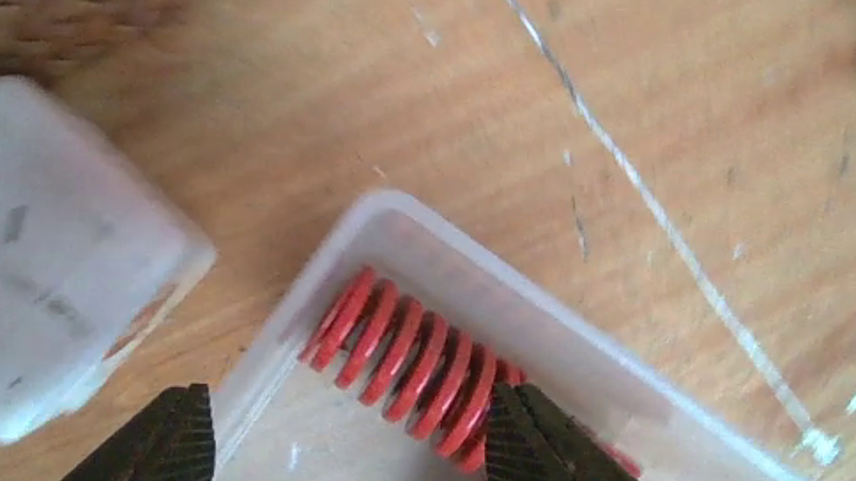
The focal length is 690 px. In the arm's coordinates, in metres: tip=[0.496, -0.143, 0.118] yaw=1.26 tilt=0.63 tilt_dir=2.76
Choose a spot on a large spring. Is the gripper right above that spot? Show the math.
Large spring: pixel (432, 374)
Where the gripper would land: (334, 370)
Error right in the image ≈ 0.023 m
Error up in the image ≈ -0.001 m
Image right, in the arm's axes = (cos(yaw), sin(yaw)) = (cos(1.26), sin(1.26)) = (0.306, 0.952)
Image up, in the arm's axes = (-sin(yaw), cos(yaw)) = (-0.952, 0.306)
Move = error right × image right + error up × image up = 0.023 × (0.306, 0.952) + (-0.001) × (-0.952, 0.306) = (0.008, 0.022) m
New position = tip + move = (0.496, -0.143) + (0.008, 0.022) = (0.504, -0.121) m
Length of the move = √(0.008² + 0.022²) = 0.023 m
Lined up (within 0.02 m)? 0.023 ≥ 0.02, so no
